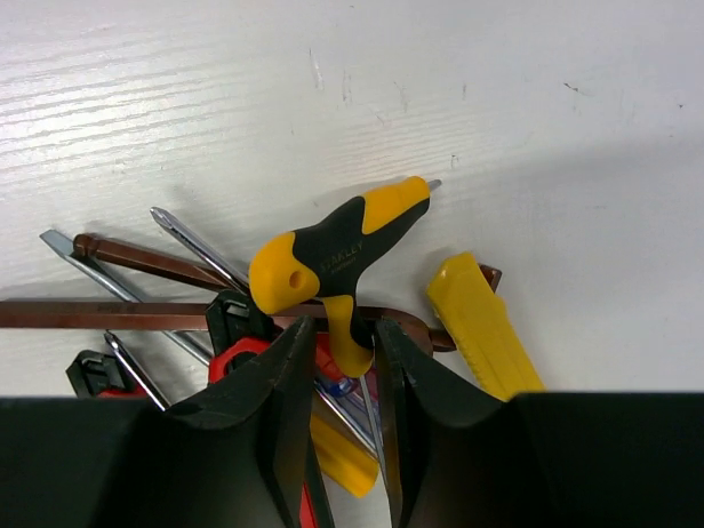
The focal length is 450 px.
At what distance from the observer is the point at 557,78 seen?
0.174 m

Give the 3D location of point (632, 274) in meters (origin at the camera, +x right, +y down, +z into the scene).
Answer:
(0.121, 0.005, 0.195)

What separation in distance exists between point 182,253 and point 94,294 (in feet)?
0.124

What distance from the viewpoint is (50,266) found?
0.546 feet

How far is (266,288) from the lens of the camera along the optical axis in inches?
4.68

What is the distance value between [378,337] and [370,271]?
2.27 inches

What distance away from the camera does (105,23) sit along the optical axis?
5.97 inches

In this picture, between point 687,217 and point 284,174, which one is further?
point 687,217

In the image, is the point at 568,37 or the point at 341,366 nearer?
the point at 341,366

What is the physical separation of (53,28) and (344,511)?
22.4cm

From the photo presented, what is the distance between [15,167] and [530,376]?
21.1 cm

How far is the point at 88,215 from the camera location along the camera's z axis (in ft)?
0.538

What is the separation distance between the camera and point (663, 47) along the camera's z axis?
0.176 m

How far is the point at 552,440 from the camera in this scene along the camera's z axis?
32 millimetres

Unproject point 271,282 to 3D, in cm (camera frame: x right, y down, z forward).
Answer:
(-2.1, 0.5, 11.9)

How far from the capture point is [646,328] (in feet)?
0.660

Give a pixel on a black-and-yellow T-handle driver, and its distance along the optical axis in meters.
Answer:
[330, 252], 0.131 meters

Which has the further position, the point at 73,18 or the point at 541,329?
the point at 541,329
